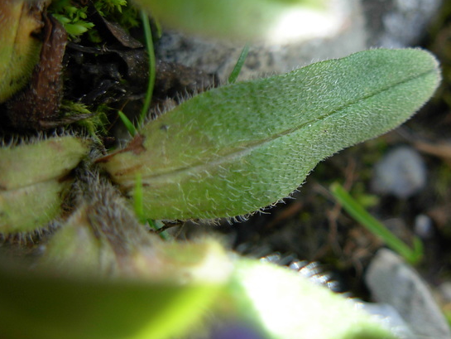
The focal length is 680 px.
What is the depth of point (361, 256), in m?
0.107
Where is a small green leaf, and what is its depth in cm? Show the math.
Pixel: (267, 133)
Endpoints: (123, 188), (436, 66)
Size in pixels = √((436 − 123)² + (188 − 66)²) = 336 px
Physical size ≈ 3.7 cm
Distance = focal length × physical size / size in pixels = 680 × 3.7 / 336 = 7.5 cm
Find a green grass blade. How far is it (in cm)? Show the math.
Pixel: (376, 225)
Endpoints: (330, 188), (419, 260)
Size in pixels = √((419 − 330)² + (260 − 188)²) = 114 px
Physical size ≈ 1.7 cm
Distance = focal length × physical size / size in pixels = 680 × 1.7 / 114 = 10.1 cm
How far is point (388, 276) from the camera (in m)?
0.104
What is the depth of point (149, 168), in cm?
7.5
